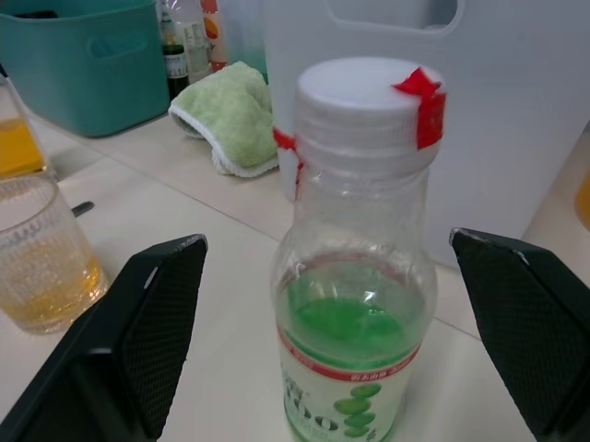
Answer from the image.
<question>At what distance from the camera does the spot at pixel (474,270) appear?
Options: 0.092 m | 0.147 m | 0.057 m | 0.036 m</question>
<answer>0.092 m</answer>
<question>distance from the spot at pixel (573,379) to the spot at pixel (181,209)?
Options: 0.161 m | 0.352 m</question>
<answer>0.352 m</answer>
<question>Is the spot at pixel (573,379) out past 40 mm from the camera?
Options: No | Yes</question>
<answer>Yes</answer>
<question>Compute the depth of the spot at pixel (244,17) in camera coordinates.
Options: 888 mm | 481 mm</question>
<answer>481 mm</answer>
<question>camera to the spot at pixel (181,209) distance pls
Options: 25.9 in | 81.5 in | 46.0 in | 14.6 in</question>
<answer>14.6 in</answer>
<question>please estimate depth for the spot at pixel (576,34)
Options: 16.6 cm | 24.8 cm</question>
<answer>16.6 cm</answer>
